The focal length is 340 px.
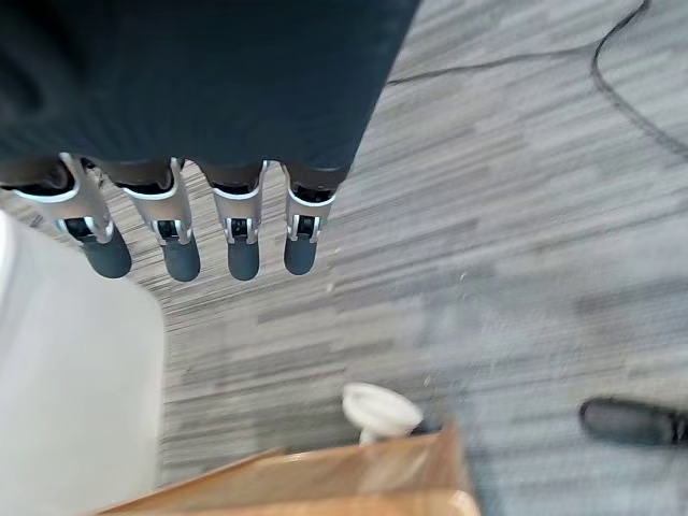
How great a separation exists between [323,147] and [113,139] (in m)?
0.037

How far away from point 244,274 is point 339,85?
12.1cm

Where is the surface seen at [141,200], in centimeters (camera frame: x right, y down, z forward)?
(-6.1, -2.4, 11.3)

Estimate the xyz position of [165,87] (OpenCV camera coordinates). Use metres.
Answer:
(-0.024, -0.028, 0.050)

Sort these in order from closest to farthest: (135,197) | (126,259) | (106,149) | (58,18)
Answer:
(58,18), (106,149), (135,197), (126,259)

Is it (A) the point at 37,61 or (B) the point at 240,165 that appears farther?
(B) the point at 240,165

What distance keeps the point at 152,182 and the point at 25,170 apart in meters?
0.031

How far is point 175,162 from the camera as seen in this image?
9.4 cm

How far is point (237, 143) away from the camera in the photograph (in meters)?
0.064

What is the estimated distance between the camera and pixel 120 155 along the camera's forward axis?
0.197ft

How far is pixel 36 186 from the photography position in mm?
84

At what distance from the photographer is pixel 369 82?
57mm

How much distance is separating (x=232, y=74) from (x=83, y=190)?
0.077m

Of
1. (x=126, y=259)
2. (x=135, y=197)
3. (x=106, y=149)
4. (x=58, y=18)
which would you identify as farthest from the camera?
(x=126, y=259)

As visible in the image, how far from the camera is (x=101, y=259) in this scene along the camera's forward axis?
0.140 meters

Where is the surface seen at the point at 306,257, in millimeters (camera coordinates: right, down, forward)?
(-10, -8, 159)

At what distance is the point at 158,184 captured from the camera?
0.342ft

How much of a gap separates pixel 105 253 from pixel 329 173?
10.2 cm

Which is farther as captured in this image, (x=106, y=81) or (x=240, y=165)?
(x=240, y=165)

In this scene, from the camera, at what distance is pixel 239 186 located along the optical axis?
118 millimetres

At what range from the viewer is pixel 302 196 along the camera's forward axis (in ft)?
0.405

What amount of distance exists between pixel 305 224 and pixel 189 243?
1.98 inches

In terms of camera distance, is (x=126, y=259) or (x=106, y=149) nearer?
(x=106, y=149)
